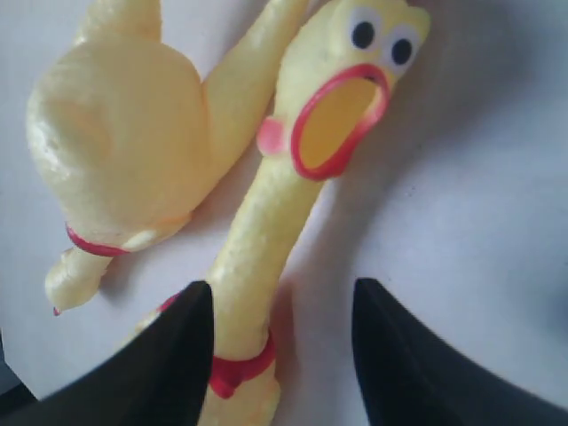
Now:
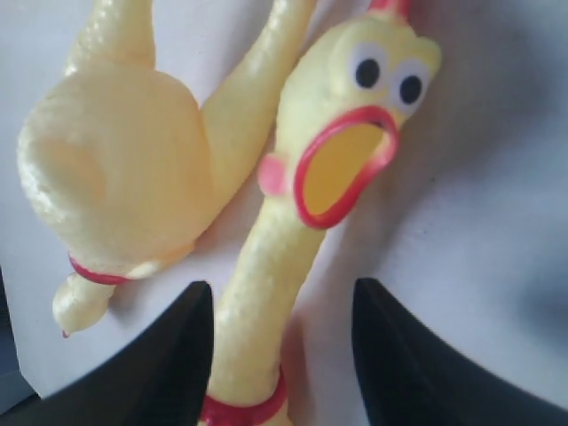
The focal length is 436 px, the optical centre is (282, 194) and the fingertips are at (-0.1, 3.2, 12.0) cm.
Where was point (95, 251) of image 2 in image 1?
[95, 215]
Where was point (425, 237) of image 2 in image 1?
[412, 201]
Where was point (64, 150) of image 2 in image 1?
[72, 110]
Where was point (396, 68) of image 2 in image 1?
[389, 31]
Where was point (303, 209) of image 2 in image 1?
[300, 163]
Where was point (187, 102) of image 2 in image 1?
[190, 74]
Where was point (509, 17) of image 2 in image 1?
out of view
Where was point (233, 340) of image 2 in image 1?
[226, 296]
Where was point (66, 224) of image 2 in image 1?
[70, 182]
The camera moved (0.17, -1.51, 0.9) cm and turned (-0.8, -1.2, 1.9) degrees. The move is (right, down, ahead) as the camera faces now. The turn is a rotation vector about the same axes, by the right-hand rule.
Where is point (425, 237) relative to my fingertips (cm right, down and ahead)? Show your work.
In image 1: (412, 201)
Lens distortion: small
Without the rotation = (412, 201) rotated by (0.8, 1.2, -1.9) degrees = (422, 190)
Parallax in y = 190 - 237 = -47 px
Pixels from centre = 190 - 194 = -4 px
Depth = (focal length * move down - pixels from centre * move ahead) / parallax = (436 * (-1.51) - (-4) * 0.9) / (-47) = (-658.36 - (-3.6)) / (-47) = -654.76 / (-47) = 13.9 cm
Right of the camera = (x - centre x) * depth / focal length = (425 - 282) * 13.9 / 436 = 4.6 cm
Down from the camera = (y - centre y) * depth / focal length = (237 - 194) * 13.9 / 436 = 1.4 cm
Offset = (right, down, depth) - fingertips = (4.6, 1.4, 13.9) - (-0.1, 3.2, 12.0) = (4.7, -1.8, 1.9) cm
Would the fingertips close on that exact spot? no
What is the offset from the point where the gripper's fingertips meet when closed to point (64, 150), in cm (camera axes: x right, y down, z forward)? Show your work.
In image 1: (72, 110)
Lens distortion: small
Without the rotation = (72, 110) rotated by (0.8, 1.2, -1.9) degrees = (80, 111)
Parallax in y = 111 - 150 = -39 px
Pixels from centre = 111 - 194 = -83 px
Depth = (focal length * move down - pixels from centre * move ahead) / parallax = (436 * (-1.51) - (-83) * 0.9) / (-39) = (-658.36 - (-74.7)) / (-39) = -583.66 / (-39) = 15.0 cm
Right of the camera = (x - centre x) * depth / focal length = (64 - 282) * 15.0 / 436 = -7.5 cm
Down from the camera = (y - centre y) * depth / focal length = (150 - 194) * 15.0 / 436 = -1.5 cm
Offset = (right, down, depth) - fingertips = (-7.5, -1.5, 15.0) - (-0.1, 3.2, 12.0) = (-7.4, -4.7, 3.0) cm
Would the fingertips close on that exact spot? no
